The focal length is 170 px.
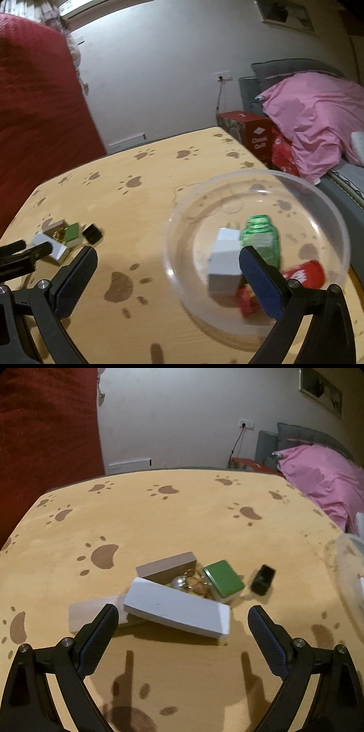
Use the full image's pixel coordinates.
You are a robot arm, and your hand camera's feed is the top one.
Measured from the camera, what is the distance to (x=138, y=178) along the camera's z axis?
0.379 m

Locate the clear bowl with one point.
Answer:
(316, 193)

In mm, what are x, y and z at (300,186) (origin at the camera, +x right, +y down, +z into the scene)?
(177, 3, 214)

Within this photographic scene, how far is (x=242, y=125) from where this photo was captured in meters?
1.256

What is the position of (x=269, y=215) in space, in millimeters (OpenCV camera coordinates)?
(126, 45, 220)

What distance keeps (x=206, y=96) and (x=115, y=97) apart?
90.6cm

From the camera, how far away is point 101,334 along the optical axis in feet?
0.390

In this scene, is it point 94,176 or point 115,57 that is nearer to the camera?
point 94,176

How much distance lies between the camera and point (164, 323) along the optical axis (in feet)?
0.428

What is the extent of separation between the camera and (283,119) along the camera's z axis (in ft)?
3.660

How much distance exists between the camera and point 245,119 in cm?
130.9

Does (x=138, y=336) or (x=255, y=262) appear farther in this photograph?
(x=138, y=336)

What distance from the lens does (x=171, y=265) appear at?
6.27 inches

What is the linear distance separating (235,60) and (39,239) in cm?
201.1

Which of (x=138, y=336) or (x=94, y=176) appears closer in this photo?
(x=138, y=336)

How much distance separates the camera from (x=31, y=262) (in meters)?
0.124

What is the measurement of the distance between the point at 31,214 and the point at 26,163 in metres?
0.350

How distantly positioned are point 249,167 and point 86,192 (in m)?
0.381
